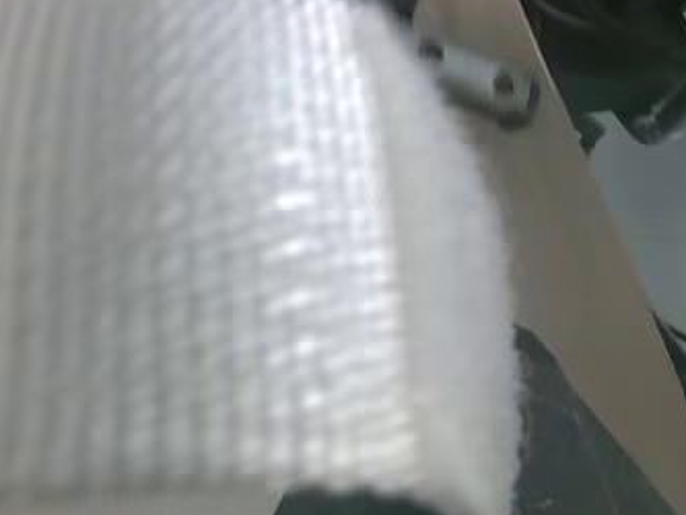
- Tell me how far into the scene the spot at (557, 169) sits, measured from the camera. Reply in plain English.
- That's 301 millimetres.
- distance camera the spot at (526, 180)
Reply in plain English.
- Around 289 millimetres.
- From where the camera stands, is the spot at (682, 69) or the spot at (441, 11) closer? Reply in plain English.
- Pretty sure it's the spot at (441, 11).
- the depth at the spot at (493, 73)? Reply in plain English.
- It's 310 millimetres away.
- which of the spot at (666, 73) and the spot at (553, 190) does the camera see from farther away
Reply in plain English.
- The spot at (666, 73) is deeper.
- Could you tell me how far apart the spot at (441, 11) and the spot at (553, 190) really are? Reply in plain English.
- Best guess: 84 millimetres.
